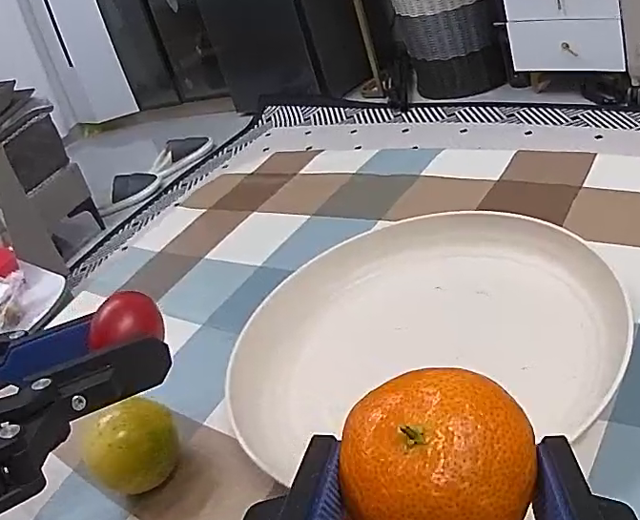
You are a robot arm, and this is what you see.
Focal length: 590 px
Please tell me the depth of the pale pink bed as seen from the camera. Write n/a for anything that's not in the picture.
n/a
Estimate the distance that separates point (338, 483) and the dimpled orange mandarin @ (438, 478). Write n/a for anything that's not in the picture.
Around 2.2 centimeters.
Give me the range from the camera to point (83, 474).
I'd estimate 33.1 centimeters.
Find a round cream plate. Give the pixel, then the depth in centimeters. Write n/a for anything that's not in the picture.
(459, 307), 33.8 centimeters
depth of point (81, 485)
Approximately 32.3 centimeters.
